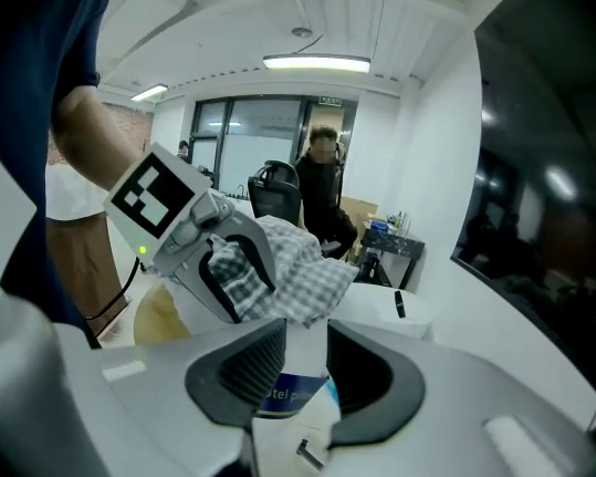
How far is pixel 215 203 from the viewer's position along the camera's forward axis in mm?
145

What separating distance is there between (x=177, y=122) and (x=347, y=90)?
3.495 metres

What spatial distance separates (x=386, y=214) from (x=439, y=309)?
5.254 ft

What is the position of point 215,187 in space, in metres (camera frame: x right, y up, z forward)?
(-1.787, 1.087, 3.338)

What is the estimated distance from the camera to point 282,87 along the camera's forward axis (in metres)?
2.302

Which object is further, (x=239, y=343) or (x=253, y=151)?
(x=253, y=151)

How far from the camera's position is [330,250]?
108.5cm

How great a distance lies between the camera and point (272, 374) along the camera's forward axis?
0.293ft

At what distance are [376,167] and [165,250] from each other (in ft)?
8.636

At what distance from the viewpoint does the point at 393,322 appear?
0.763 m

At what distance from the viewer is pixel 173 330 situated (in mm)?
330

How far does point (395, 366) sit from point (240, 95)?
13.280 feet

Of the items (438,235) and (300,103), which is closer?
(438,235)

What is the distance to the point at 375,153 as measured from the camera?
2.148 metres

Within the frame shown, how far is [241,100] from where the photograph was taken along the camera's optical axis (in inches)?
108.13

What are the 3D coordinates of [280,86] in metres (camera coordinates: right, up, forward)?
(-0.340, 2.598, 2.289)

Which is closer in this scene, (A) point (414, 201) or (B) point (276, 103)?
(A) point (414, 201)

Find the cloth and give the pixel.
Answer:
(303, 267)
